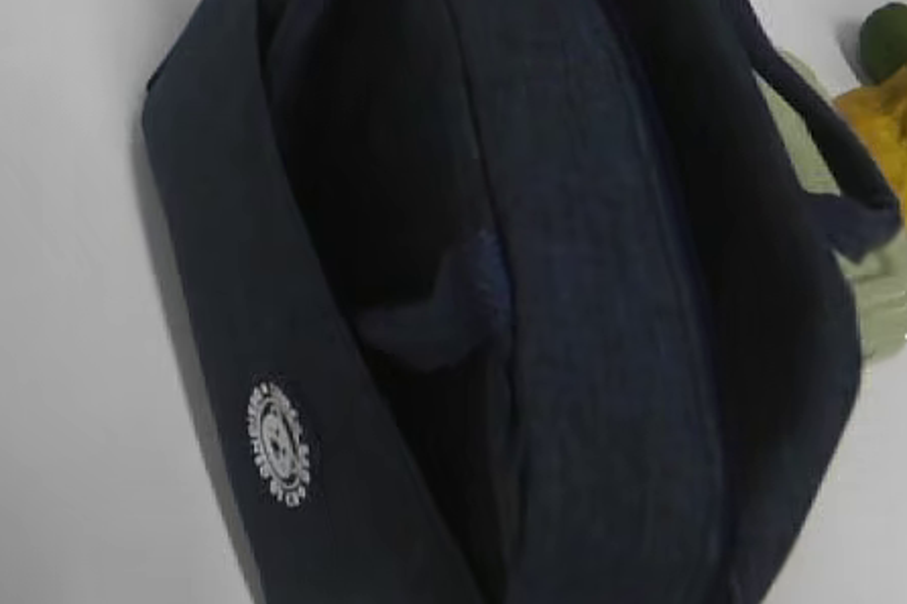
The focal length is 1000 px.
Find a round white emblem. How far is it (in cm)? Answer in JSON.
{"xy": [279, 444], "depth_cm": 29.0}
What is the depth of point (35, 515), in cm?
32.1
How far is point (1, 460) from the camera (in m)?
0.324
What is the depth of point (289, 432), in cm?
28.5
